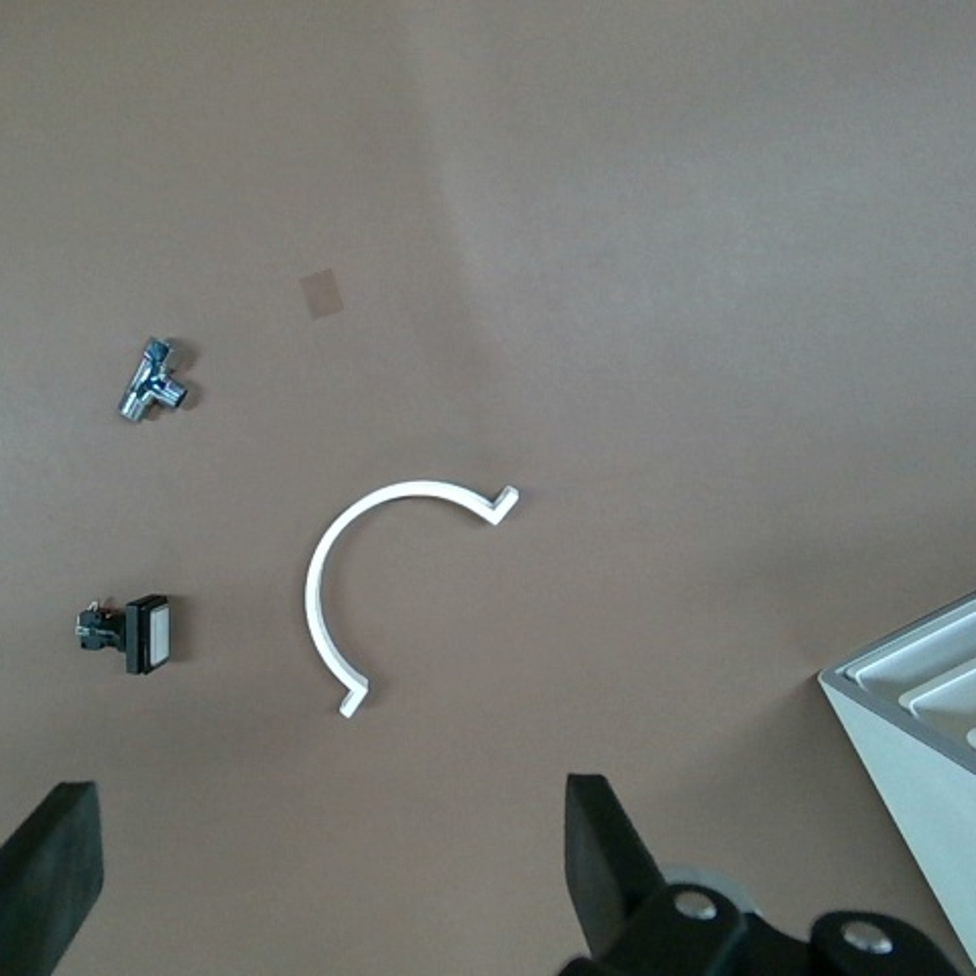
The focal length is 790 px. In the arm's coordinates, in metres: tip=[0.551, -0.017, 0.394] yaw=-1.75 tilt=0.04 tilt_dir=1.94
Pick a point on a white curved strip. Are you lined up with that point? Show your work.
White curved strip: at (409, 489)
Spot straight below the gripper: (390, 524)
Offset right in the picture ≈ 0.014 m
Offset up in the picture ≈ 0.026 m
Picture right, in the arm's axes = (cos(yaw), sin(yaw)) = (cos(-1.75), sin(-1.75)) = (-0.178, -0.984)
Picture up, in the arm's axes = (-sin(yaw), cos(yaw)) = (0.984, -0.178)
Move = offset right * picture right + offset up * picture up = 0.014 * (-0.178, -0.984) + 0.026 * (0.984, -0.178) = (0.023, -0.018) m
Target = tip + move = (0.551, -0.017) + (0.023, -0.018) = (0.574, -0.035) m
Length of the move = sqrt(0.023^2 + (-0.018)^2) = 0.029 m
Lined up (within 0.02 m)? 0.029 >= 0.02, so no
